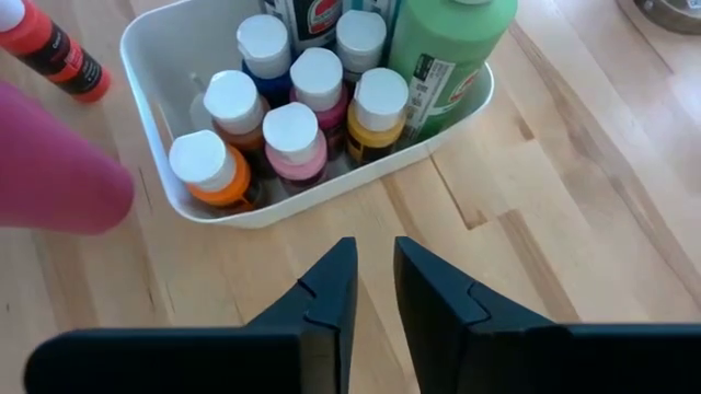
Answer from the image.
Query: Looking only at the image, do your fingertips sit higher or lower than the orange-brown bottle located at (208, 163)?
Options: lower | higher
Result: lower
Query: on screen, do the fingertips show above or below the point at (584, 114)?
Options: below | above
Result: below
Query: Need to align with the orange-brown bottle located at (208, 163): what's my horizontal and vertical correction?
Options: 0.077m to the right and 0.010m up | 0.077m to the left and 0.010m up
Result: 0.077m to the left and 0.010m up
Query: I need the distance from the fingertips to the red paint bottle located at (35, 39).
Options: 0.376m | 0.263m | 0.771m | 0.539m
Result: 0.263m
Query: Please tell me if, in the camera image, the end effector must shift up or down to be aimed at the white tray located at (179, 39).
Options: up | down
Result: up
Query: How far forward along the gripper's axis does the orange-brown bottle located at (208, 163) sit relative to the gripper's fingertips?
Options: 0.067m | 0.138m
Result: 0.067m
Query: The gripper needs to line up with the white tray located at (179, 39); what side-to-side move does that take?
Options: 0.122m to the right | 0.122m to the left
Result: 0.122m to the left
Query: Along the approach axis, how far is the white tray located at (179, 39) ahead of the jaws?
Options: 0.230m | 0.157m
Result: 0.157m
